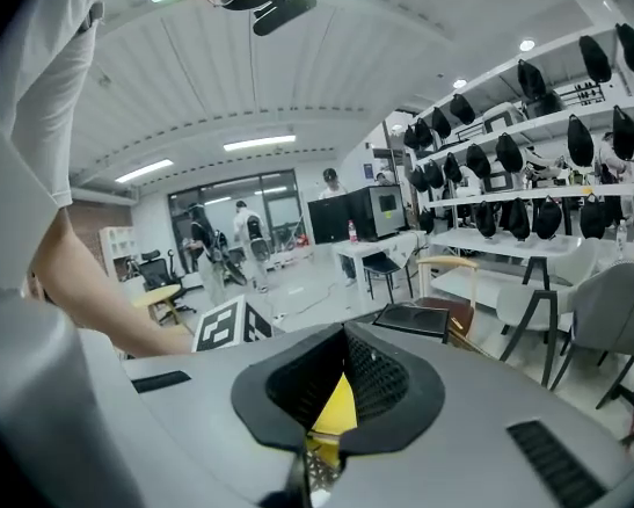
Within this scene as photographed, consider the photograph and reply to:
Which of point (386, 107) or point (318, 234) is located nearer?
point (318, 234)

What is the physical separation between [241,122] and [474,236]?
3.292 m

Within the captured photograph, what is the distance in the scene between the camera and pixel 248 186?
13.847 ft

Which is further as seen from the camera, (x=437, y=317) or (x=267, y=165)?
(x=267, y=165)

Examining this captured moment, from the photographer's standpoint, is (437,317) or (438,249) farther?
(438,249)

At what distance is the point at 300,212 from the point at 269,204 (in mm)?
842

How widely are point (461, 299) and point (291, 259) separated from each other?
371.7cm

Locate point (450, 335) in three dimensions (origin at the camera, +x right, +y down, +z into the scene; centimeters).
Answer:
(36.9, 24.4, 39.3)

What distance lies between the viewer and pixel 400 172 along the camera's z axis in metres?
4.985

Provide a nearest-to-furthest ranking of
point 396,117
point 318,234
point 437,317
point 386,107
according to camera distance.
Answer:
point 437,317 < point 318,234 < point 386,107 < point 396,117

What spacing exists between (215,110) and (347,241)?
8.490ft

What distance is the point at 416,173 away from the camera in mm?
1343

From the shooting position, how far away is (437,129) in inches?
38.51

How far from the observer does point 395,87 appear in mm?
1723

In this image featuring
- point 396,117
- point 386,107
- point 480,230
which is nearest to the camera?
point 480,230

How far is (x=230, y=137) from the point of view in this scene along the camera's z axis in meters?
2.724

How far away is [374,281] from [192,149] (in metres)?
4.087

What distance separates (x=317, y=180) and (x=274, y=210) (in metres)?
1.369

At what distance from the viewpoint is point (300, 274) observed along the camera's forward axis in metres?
3.611

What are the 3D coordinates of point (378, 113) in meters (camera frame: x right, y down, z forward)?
(0.960, -2.336, 2.253)

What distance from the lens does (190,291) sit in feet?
12.796

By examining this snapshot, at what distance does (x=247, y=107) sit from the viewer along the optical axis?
197.1 cm

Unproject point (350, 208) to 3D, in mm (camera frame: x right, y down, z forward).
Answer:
(312, -431, 1582)
